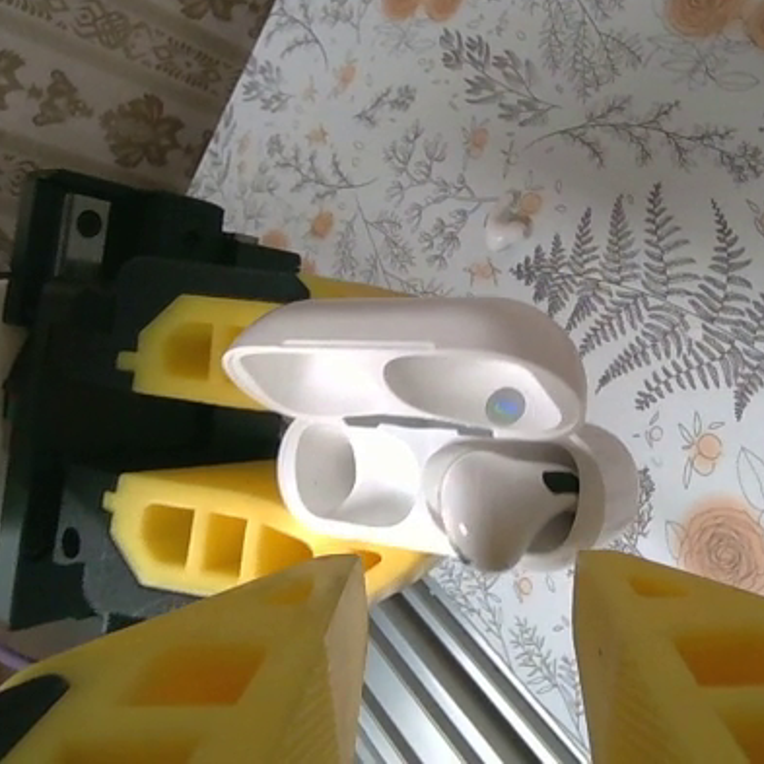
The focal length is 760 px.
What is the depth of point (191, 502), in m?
0.137
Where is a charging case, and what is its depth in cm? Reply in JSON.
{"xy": [387, 383], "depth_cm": 11.0}
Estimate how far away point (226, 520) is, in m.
0.138
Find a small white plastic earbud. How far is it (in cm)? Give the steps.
Pixel: (500, 500)
Edge pixels: (438, 500), (550, 524)
Size in the image = √((550 − 438)² + (524 − 500)²) = 115 px
True size ≈ 1.6 cm
Distance from the camera = focal length × true size ÷ size in the image = 760 × 1.6 ÷ 115 = 10.6 cm
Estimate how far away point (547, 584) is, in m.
0.357
